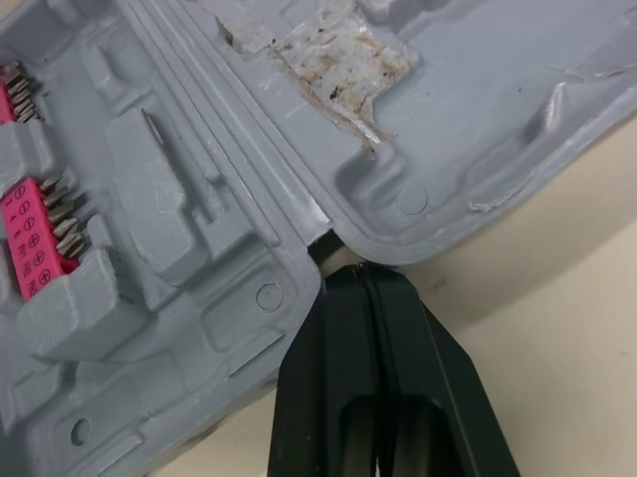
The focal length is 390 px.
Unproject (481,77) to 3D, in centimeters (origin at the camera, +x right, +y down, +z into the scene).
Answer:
(4.4, -4.4, 10.6)

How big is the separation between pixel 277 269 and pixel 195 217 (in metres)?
0.03

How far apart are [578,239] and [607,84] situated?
3.8 centimetres

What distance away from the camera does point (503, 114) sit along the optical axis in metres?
0.10

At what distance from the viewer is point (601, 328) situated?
95 millimetres

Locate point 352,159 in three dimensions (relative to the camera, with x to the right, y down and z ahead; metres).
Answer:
(0.008, -0.019, 0.094)

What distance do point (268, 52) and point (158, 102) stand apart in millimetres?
46

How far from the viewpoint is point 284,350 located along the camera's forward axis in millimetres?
92

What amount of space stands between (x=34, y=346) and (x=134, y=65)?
104 millimetres

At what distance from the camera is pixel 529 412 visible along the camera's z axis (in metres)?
0.09

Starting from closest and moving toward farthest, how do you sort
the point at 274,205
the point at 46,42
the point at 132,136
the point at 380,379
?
the point at 380,379 → the point at 274,205 → the point at 132,136 → the point at 46,42

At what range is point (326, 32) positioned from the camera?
122mm

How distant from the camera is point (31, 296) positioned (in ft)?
0.38

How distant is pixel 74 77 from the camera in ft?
0.52

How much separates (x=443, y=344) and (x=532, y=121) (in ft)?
0.20

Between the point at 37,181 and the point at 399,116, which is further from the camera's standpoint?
the point at 37,181

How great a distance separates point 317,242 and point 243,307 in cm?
3.2

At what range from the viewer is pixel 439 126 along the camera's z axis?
4.17 inches

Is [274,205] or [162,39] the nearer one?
[274,205]

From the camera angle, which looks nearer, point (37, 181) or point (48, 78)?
point (37, 181)

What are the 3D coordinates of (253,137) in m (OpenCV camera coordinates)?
(-0.018, -0.027, 0.103)

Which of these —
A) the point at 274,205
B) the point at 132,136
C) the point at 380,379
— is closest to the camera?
the point at 380,379

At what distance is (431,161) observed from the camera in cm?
10.3
